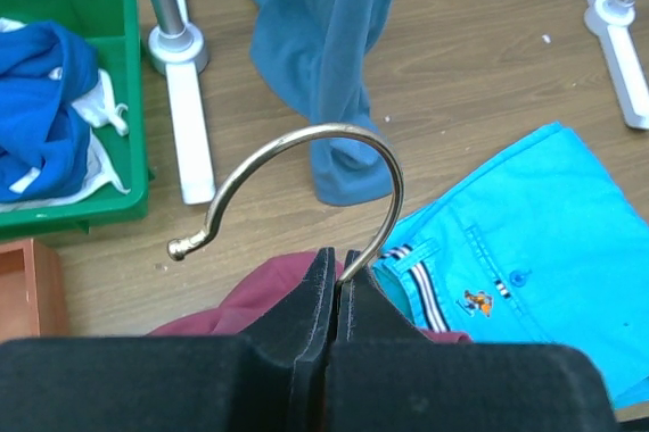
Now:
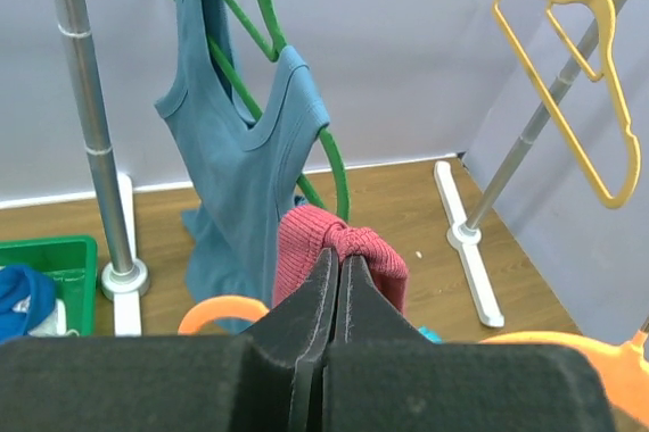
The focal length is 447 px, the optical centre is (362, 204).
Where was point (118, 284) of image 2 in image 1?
[170, 52]
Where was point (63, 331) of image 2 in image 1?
[111, 108]
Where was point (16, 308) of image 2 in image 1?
[52, 75]
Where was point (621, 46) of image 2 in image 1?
out of view
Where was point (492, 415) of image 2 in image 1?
on the gripper
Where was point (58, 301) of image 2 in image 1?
[101, 72]
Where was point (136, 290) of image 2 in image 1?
[191, 61]
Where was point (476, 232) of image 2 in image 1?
[629, 9]
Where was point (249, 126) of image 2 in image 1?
out of view
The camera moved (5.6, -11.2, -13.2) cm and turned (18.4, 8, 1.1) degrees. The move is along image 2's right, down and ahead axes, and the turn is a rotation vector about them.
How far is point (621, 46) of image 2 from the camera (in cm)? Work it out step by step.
Match in image 1: out of view, so can't triangulate
Depth ≈ 68.1 cm
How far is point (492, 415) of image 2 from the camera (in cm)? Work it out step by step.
Match in image 1: it moves with the camera, so can't triangulate
Depth ≈ 3.0 cm
